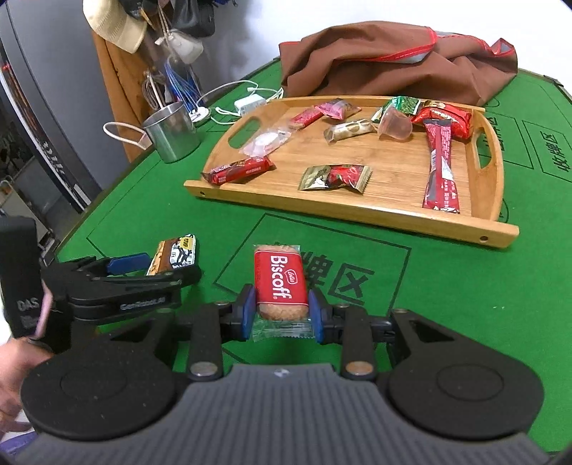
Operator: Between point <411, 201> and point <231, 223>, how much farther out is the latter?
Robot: around 66 mm
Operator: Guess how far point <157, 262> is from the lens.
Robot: around 268 mm
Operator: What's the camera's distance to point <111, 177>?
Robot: around 1135 mm
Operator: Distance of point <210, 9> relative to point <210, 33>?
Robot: around 107 mm
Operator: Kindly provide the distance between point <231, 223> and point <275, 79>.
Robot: around 538 mm
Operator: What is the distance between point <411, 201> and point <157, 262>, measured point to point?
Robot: around 271 mm
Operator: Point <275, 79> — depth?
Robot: around 656 mm
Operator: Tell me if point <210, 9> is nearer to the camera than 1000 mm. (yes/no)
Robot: yes
